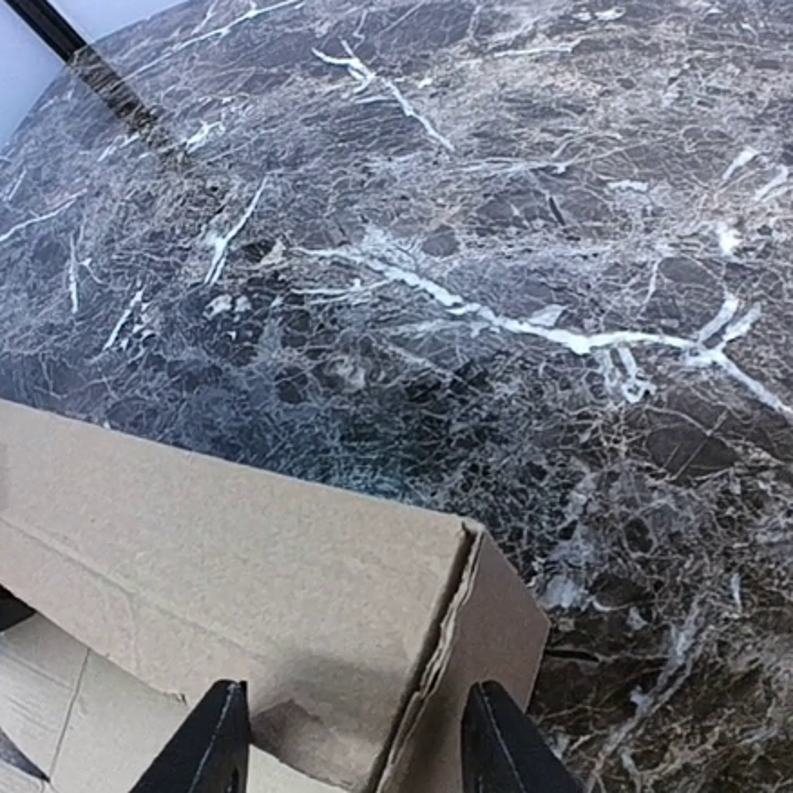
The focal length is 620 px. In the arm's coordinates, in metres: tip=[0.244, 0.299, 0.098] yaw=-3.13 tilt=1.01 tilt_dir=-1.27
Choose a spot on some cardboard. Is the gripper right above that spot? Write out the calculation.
Cardboard: at (359, 611)
Spot straight below the gripper: (357, 711)
Gap right in the picture ~ -0.001 m
Gap up in the picture ~ 0.018 m
Picture right, in the arm's axes = (cos(yaw), sin(yaw)) = (cos(-3.13), sin(-3.13)) = (-1.000, -0.012)
Picture up, in the arm's axes = (-sin(yaw), cos(yaw)) = (0.012, -1.000)
Move = gap right * picture right + gap up * picture up = -0.001 * (-1.000, -0.012) + 0.018 * (0.012, -1.000) = (0.001, -0.018) m
Target = tip + move = (0.244, 0.299) + (0.001, -0.018) = (0.245, 0.281) m
Length of the move = sqrt(0.001**2 + (-0.018)**2) = 0.018 m
Lined up (within 0.02 m)? 0.018 < 0.02, so yes
